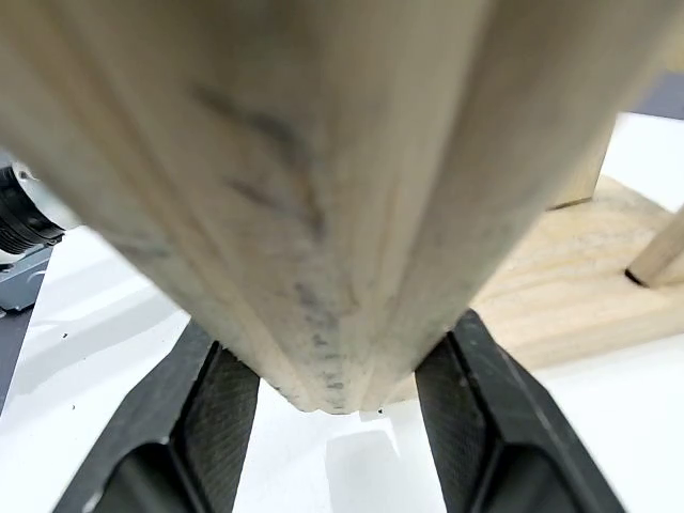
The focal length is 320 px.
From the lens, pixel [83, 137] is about 3.0cm away.
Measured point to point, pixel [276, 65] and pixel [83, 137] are 1.9cm apart.
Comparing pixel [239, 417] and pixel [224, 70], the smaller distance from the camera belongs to pixel [224, 70].
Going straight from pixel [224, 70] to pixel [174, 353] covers 5.5cm.
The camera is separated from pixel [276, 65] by 2.6cm.
